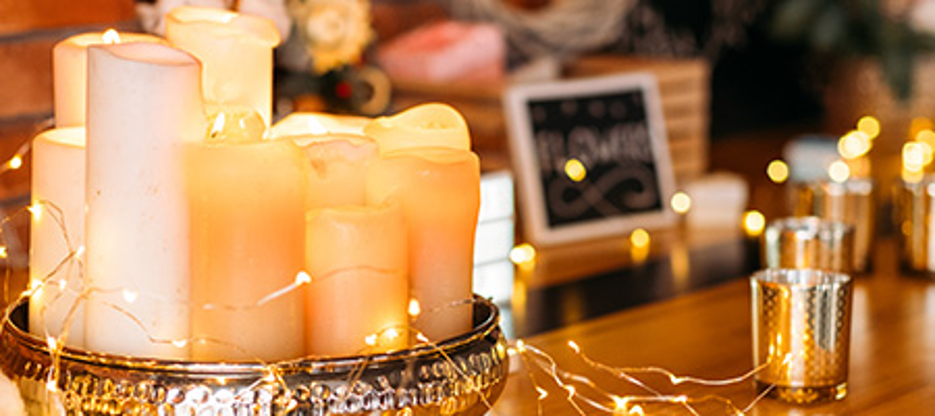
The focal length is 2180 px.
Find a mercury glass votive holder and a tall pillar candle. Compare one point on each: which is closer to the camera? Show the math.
Mercury glass votive holder: at (800, 333), depth ≈ 149.7 cm
Tall pillar candle: at (140, 198), depth ≈ 121.6 cm
Comparison: 121.6 < 149.7
Closer: tall pillar candle
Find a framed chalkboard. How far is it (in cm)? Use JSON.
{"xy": [589, 157], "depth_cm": 225.8}
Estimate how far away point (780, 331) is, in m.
1.503
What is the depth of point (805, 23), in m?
2.988
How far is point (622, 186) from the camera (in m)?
2.275
